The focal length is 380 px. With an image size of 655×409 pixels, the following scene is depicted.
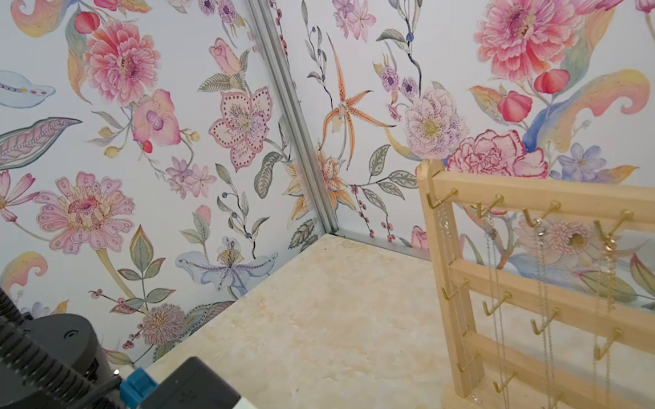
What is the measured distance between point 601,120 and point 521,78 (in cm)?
10.2

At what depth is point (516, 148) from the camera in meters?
0.557

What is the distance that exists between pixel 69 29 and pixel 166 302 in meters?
0.482

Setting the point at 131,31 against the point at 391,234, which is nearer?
the point at 131,31

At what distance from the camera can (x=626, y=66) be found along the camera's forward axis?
43.2 centimetres

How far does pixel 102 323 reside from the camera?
0.693 meters

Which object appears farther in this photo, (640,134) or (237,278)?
(237,278)

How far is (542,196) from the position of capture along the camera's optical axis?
27.7 centimetres

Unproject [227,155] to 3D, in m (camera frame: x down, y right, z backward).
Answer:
(-0.095, -0.219, -0.826)

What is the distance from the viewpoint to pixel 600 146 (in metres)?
0.478

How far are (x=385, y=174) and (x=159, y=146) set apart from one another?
44.3 cm

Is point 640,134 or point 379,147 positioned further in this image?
point 379,147

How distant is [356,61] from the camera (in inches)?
28.08

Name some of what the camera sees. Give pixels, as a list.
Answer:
- stand we see thin chains (546,353)

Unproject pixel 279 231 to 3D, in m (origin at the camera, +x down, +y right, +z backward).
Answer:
(0.064, -0.120, -0.927)

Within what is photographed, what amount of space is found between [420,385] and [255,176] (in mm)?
555

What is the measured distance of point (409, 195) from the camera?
2.473ft

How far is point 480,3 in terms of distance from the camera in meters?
0.515
